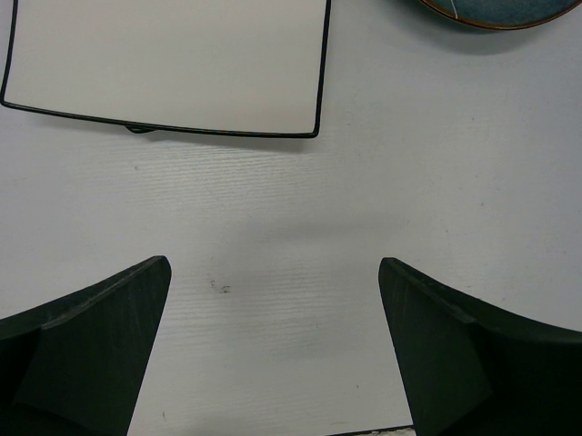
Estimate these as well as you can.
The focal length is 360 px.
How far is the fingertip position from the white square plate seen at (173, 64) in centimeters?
Roughly 17.5cm.

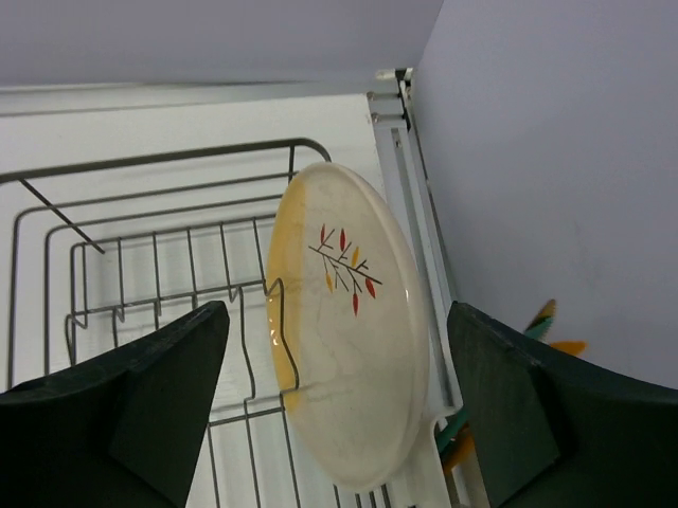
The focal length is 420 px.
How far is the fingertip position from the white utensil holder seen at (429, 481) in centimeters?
Roughly 14.8cm.

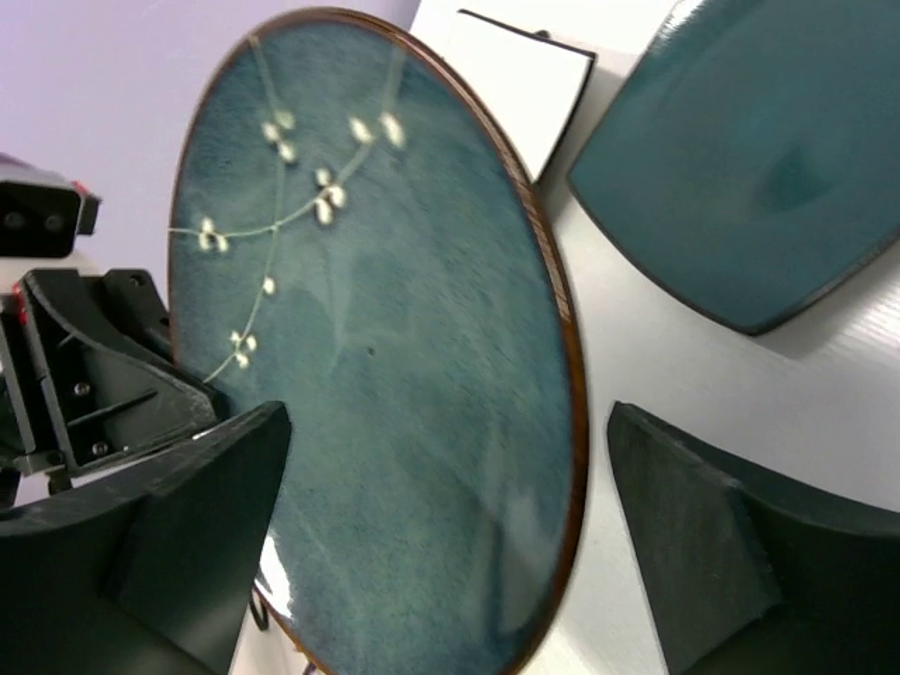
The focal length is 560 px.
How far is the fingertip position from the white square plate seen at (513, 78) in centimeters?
Roughly 35.1cm.

